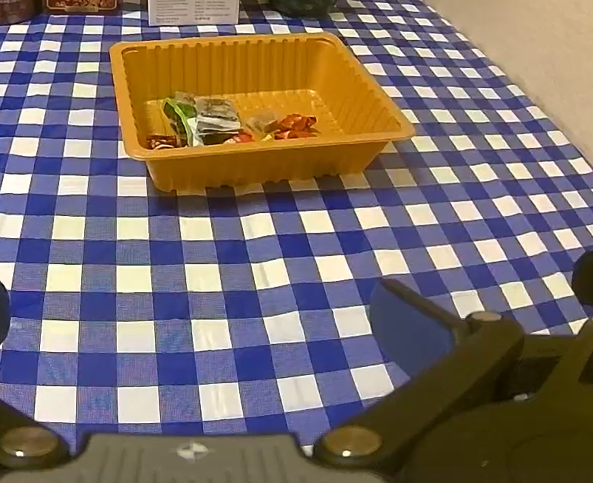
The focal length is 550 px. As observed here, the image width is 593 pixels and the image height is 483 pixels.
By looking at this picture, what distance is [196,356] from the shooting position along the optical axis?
0.39 meters

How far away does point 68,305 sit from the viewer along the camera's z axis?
1.281 feet

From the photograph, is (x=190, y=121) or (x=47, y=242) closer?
(x=47, y=242)

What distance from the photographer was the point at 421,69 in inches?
30.14

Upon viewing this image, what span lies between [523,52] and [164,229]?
2.000ft

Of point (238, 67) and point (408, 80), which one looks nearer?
point (238, 67)

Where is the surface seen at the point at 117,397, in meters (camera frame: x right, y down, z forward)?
(-0.116, 0.109, 0.349)

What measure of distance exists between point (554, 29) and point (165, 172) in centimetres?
58.1

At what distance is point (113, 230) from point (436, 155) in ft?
1.20

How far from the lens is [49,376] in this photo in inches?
13.58

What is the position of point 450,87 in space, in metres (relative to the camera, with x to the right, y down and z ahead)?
(0.224, -0.207, 0.741)

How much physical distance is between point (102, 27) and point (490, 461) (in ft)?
2.55

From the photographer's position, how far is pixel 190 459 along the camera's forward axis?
62 millimetres

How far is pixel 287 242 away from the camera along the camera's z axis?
0.48 meters

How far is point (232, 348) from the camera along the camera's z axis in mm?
398

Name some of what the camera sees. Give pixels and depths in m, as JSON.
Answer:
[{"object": "table", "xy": [72, 200], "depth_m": 0.467}]

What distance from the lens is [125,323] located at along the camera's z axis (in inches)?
15.45
